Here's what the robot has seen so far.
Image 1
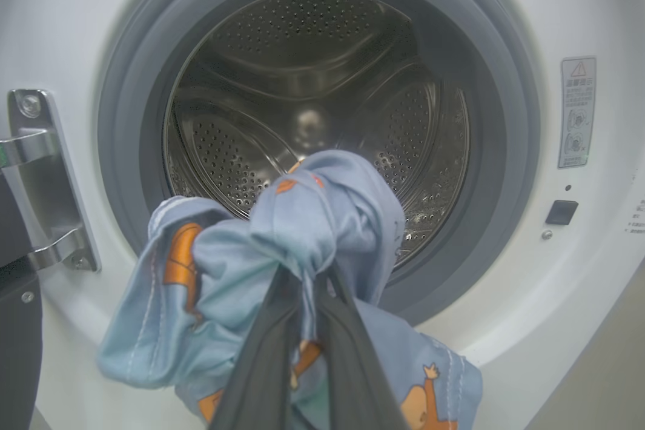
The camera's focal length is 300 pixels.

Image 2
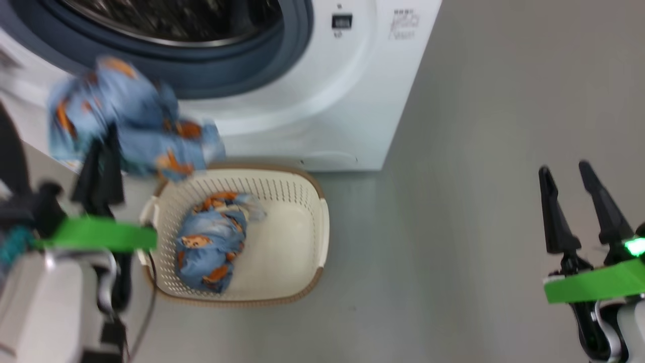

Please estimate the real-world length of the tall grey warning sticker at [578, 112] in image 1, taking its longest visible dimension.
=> 8.1 cm
